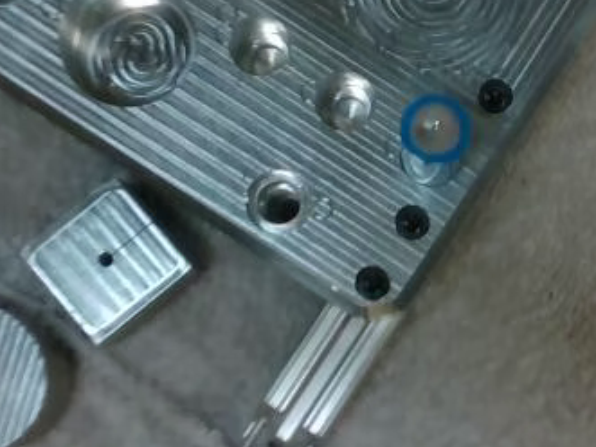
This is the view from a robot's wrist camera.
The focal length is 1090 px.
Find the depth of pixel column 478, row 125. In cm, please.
32.5

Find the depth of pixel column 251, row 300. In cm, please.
38.0

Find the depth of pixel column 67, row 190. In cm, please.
38.7

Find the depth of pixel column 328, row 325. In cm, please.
35.6

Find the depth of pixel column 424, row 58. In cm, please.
32.8

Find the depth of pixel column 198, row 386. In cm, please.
37.9

